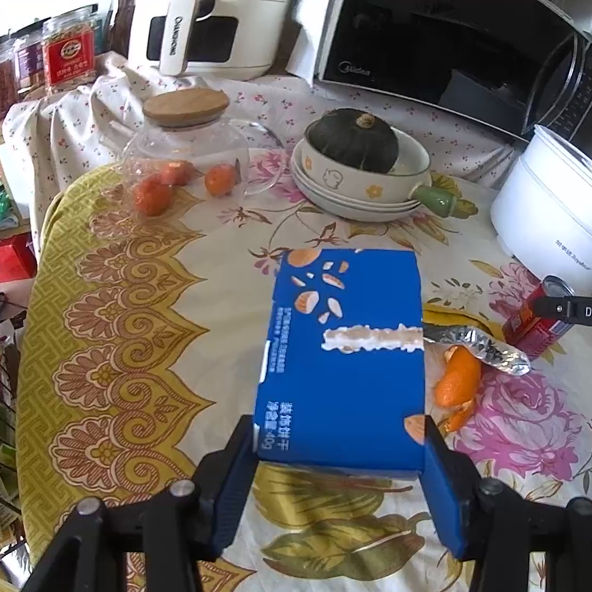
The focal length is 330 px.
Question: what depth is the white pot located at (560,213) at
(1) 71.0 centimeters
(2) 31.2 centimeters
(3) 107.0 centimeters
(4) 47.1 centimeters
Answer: 2

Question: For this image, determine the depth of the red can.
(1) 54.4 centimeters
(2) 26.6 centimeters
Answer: 2

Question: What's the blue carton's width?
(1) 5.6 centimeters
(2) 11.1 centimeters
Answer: 1

